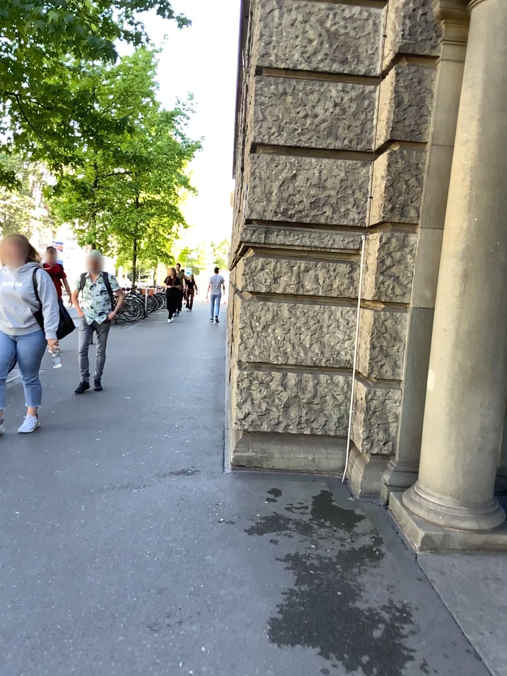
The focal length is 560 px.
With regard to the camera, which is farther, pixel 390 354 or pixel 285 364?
pixel 285 364

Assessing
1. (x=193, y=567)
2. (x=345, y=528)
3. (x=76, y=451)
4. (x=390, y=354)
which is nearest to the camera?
(x=193, y=567)

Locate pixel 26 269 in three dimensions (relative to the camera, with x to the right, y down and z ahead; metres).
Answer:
(-1.84, -0.54, 4.53)

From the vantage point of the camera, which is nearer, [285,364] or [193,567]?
[193,567]

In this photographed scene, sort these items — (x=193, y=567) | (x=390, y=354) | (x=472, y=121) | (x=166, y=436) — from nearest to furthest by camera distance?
(x=193, y=567) < (x=472, y=121) < (x=390, y=354) < (x=166, y=436)

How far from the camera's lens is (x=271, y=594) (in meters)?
2.55

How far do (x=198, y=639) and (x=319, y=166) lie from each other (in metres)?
3.00

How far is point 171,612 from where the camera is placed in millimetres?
2363

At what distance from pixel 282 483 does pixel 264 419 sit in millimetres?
480

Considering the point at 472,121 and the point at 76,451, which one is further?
the point at 76,451

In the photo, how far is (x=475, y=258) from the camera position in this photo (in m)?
2.94

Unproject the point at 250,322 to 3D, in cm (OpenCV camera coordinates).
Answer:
(-3, -10, 400)

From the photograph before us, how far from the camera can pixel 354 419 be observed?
13.0 ft

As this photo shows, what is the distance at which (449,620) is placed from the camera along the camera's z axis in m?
2.43

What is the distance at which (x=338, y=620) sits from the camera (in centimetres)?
238

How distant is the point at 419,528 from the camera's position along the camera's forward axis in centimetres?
311

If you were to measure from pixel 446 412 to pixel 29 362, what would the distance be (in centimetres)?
331

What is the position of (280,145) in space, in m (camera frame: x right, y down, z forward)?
(0.17, -1.32, 3.88)

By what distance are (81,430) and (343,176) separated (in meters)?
2.95

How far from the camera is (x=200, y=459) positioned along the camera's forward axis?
427 centimetres

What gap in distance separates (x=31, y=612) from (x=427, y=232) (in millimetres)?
2939

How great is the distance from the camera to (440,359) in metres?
3.17

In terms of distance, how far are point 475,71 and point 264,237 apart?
5.30ft
